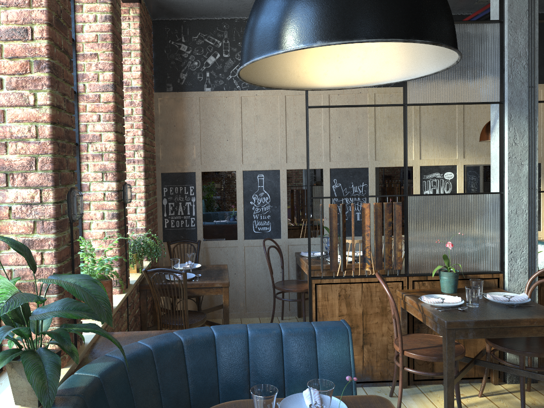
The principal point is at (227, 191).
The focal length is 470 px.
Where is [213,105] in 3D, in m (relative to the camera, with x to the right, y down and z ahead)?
(-0.16, -0.94, 5.14)

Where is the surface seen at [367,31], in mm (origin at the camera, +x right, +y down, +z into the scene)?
(271, -310, 906)

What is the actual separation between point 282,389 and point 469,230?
2060 millimetres

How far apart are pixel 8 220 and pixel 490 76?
337cm

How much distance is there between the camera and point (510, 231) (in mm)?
3432

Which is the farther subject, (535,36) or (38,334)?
(535,36)

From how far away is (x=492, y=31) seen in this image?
3.44 m

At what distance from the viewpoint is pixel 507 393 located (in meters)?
3.33

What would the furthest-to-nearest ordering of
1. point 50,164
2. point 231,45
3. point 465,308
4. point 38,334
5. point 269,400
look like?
point 231,45 → point 465,308 → point 50,164 → point 38,334 → point 269,400

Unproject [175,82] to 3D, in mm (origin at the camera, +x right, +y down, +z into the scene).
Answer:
(-579, -1199, 5135)

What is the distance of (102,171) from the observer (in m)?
3.14

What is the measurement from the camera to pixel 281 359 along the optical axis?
2.33 m

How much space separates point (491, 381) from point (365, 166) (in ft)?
8.03

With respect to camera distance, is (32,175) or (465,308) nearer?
(32,175)

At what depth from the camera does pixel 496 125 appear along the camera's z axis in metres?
3.54

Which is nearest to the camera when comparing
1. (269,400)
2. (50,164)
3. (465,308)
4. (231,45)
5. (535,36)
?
(269,400)

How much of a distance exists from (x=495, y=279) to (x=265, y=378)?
2176mm

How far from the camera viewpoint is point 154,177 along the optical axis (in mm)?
5015

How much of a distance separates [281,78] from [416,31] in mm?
506

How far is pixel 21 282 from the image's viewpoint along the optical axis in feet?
6.38

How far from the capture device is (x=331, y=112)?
5.17 m

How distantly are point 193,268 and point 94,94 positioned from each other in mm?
2000

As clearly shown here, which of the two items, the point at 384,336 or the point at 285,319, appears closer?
the point at 384,336
